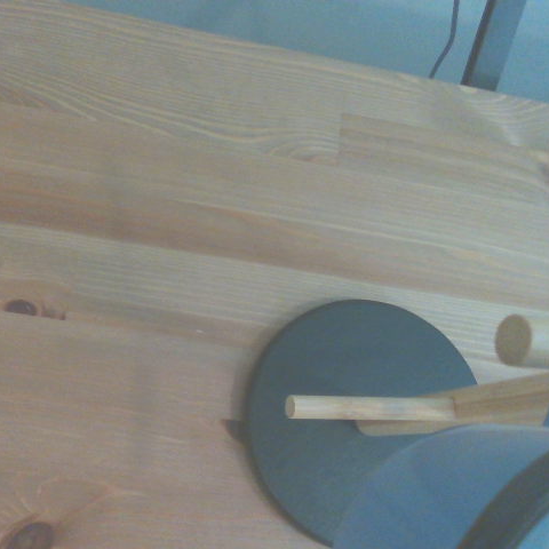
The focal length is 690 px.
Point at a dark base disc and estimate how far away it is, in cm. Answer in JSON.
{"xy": [356, 348], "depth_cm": 43.6}
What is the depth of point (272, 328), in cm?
44.7
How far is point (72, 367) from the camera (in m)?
0.421
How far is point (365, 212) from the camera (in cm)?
47.9
